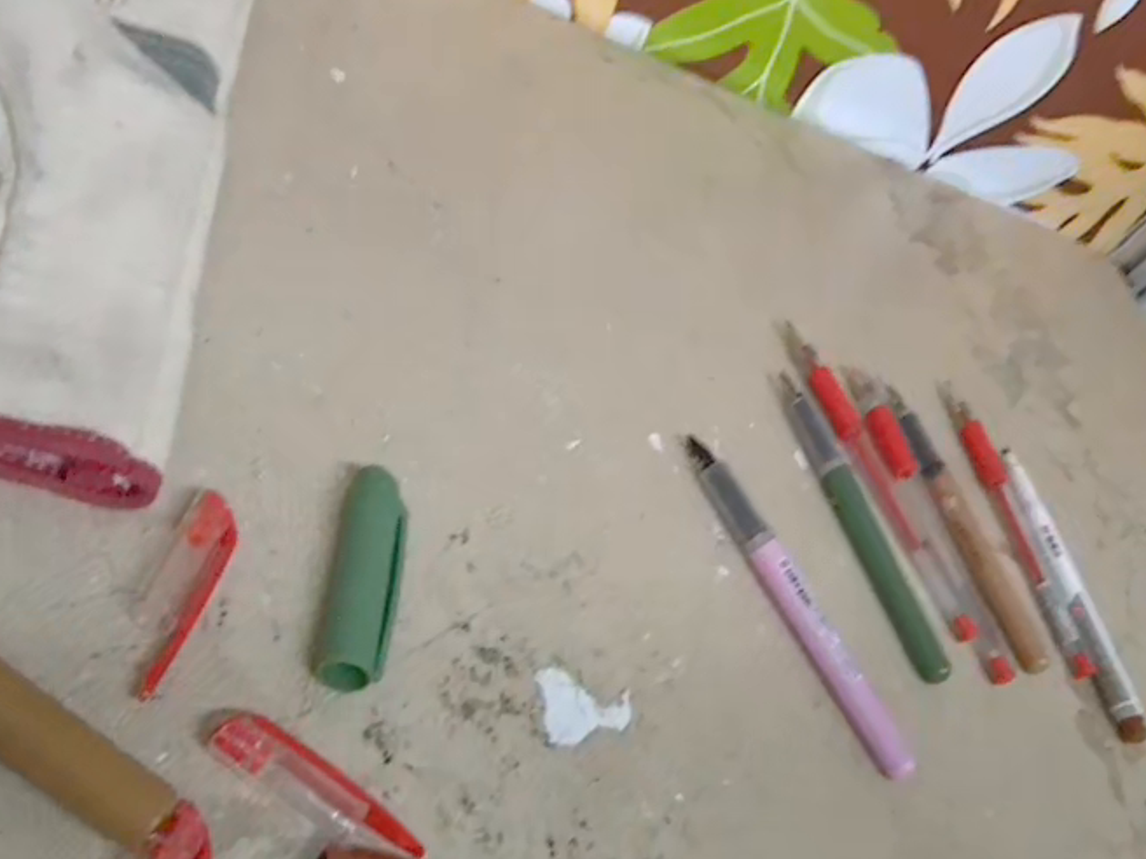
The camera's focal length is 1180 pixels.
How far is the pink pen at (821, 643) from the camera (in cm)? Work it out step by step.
Physical span ~ 12.2 cm
Edges: (690, 438), (906, 776)
Apparent span = sqrt((906 - 690)**2 + (776 - 438)**2) = 401 px
Distance = focal length * physical span / apparent span = 1180 * 12.2 / 401 = 35.9 cm
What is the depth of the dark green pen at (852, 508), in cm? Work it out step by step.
Physical span ~ 12.1 cm
Edges: (785, 378), (942, 680)
Apparent span = sqrt((942 - 785)**2 + (680 - 378)**2) = 340 px
Distance = focal length * physical span / apparent span = 1180 * 12.1 / 340 = 42.0 cm
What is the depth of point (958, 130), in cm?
72.0
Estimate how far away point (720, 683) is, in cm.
34.8
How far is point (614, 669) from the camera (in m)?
0.327
